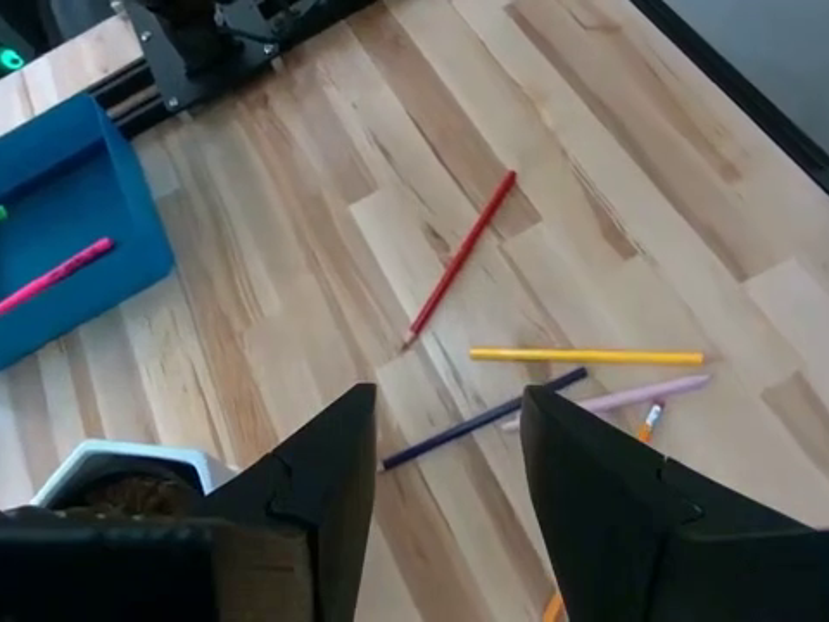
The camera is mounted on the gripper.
With respect to the dark pencil @ (579, 374), does a leftward slide of the gripper in the camera image move it toward it or away from it?
Away from it.
The dark pencil @ (579, 374) would end up on which side, left or right, if the picture were turned through 360°?
Right.
